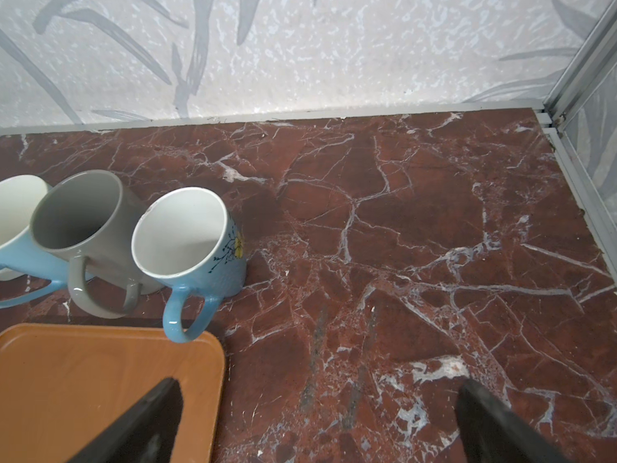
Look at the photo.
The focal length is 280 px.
[request] Say whether the blue mug located at (187, 239) sits closer to the lens than the spot at pixel (528, 104) does.
[reply] Yes.
[request] Which one is more in the foreground, the spot at pixel (272, 340) or the spot at pixel (331, 66)?
[reply] The spot at pixel (272, 340) is nearer the lens.
[request] depth from camera for the spot at pixel (181, 6)
I need it in millimeters.
[reply] I'd estimate 362 mm.
[request] How much distance separates the camera from the spot at pixel (23, 290), in millimeters?
[reply] I'd estimate 349 mm.
[request] What's the z-distance of the spot at pixel (170, 271) from the camera, in millimeters?
[reply] About 262 mm.
[request] Say the depth of the spot at pixel (407, 461). I need it in millimeters.
[reply] 231 mm, roughly.
